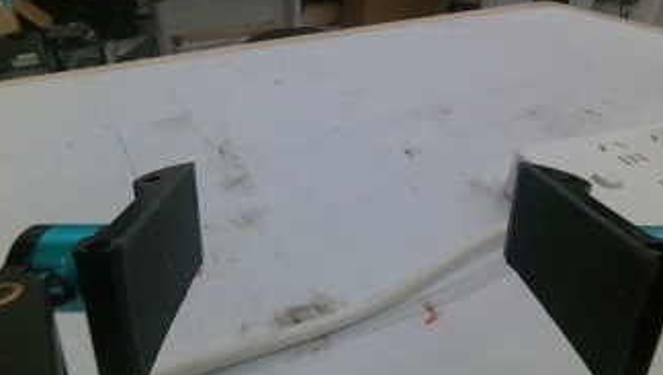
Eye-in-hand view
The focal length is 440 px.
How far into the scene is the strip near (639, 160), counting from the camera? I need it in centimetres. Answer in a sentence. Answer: The strip near (639, 160) is at a depth of 25.3 cm.
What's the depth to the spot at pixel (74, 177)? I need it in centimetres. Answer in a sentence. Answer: The spot at pixel (74, 177) has a depth from the camera of 26.6 cm.
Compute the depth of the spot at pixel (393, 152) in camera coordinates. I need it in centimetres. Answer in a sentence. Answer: The range from the camera to the spot at pixel (393, 152) is 30.7 cm.
